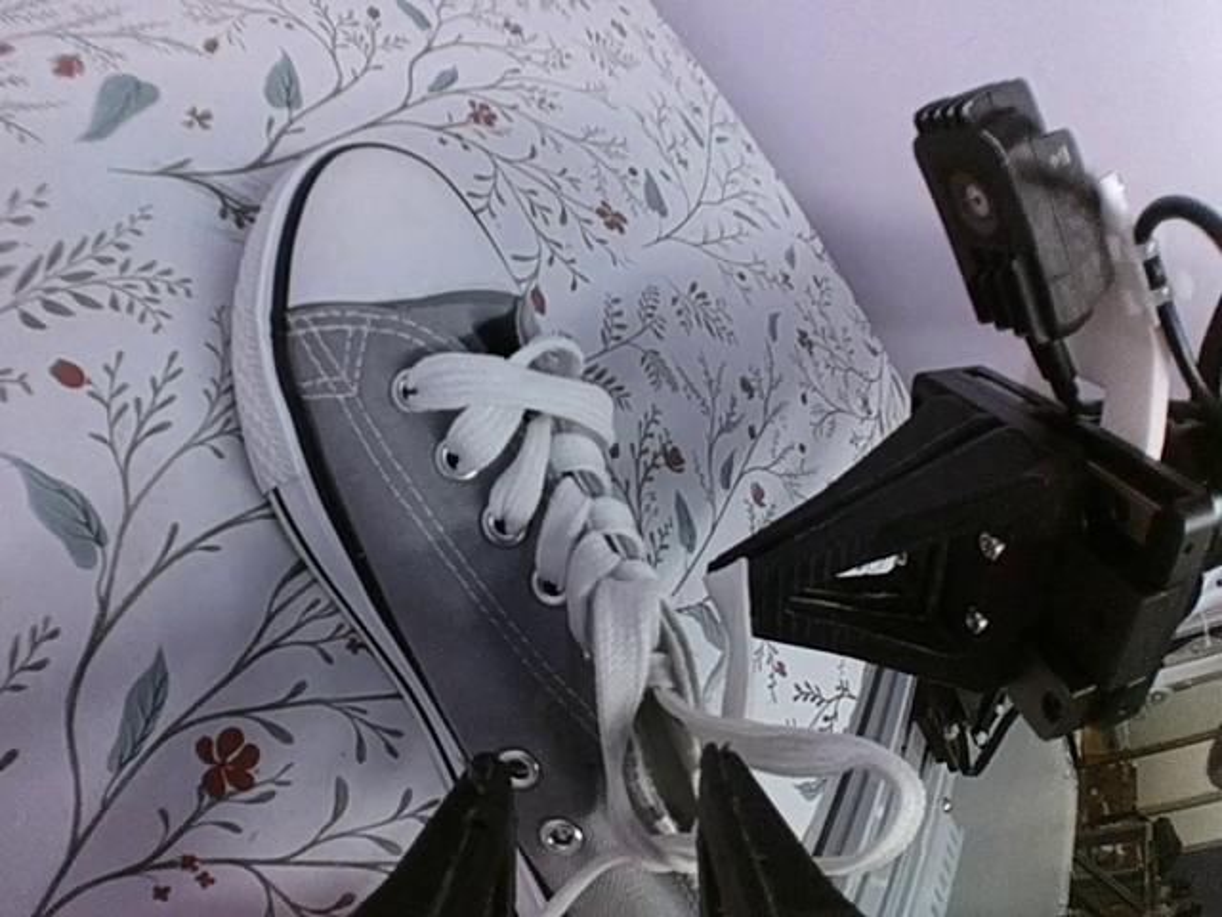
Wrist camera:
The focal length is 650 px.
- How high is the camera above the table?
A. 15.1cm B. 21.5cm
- A
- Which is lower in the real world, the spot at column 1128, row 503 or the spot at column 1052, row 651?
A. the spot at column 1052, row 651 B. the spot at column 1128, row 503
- A
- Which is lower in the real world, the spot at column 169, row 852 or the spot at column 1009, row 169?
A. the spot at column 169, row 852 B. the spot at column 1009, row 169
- A
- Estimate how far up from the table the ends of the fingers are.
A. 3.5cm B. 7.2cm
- B
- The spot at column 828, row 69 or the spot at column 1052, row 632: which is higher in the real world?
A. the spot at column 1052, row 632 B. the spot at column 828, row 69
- A
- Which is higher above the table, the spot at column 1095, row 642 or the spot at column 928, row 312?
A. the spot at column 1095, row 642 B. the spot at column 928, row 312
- A
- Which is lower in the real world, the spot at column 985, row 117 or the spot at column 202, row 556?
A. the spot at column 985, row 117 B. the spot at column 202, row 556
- B
